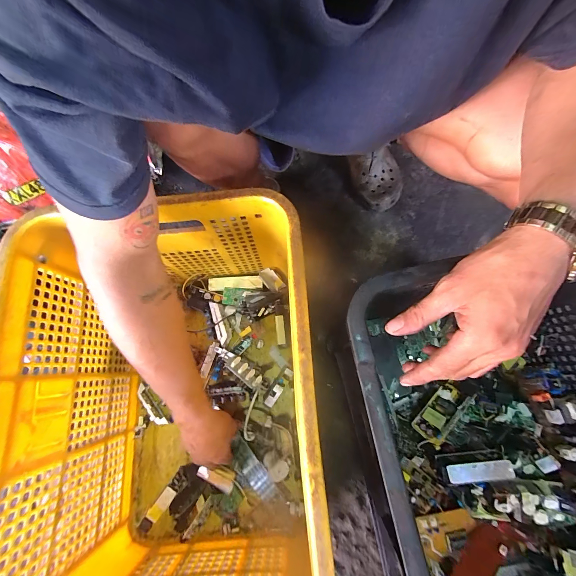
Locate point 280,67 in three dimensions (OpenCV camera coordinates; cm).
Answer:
(-0.7, -19.5, 24.4)

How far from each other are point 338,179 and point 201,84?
22.03 inches

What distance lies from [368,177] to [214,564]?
750 millimetres

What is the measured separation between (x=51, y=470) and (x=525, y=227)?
0.562m

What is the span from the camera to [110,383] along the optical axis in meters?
0.474

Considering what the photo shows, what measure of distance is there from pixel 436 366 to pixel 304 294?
141 mm

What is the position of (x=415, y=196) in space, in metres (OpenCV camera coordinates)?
(0.308, -0.221, 0.665)

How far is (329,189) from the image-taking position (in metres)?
0.686

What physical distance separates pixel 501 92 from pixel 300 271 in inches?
11.65

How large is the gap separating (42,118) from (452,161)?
44.2 cm

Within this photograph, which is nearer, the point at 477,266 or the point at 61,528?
the point at 477,266

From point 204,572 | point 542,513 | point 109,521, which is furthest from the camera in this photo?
point 109,521

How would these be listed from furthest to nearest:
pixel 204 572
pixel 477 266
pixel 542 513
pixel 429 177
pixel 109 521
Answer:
pixel 429 177 > pixel 109 521 > pixel 204 572 > pixel 542 513 > pixel 477 266

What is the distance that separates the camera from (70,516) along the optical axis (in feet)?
1.215

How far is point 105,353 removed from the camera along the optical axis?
1.540 feet

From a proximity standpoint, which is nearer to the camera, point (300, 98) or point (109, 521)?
point (300, 98)

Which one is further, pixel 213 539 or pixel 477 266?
pixel 213 539

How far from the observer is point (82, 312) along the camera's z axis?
1.400ft

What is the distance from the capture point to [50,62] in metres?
0.151

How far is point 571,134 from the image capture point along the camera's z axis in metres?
0.211

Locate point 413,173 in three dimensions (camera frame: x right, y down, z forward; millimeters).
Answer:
(307, -280, 675)

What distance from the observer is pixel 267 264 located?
1.781 feet

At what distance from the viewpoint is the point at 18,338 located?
321 millimetres
